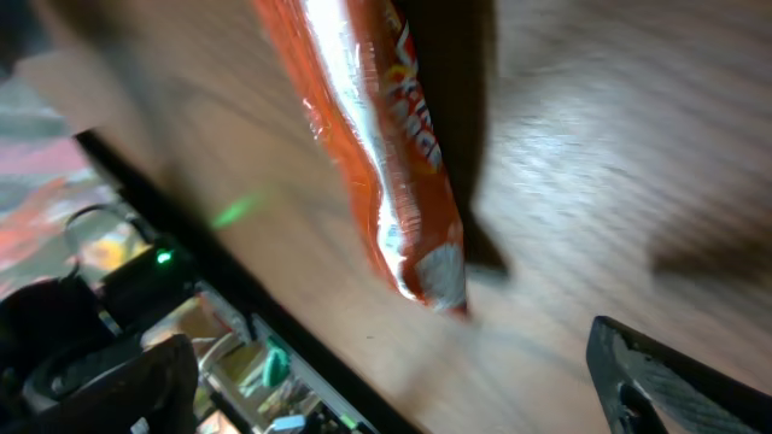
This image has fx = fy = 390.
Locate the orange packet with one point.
[375, 133]
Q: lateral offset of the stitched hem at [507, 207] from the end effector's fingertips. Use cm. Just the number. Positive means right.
not visible
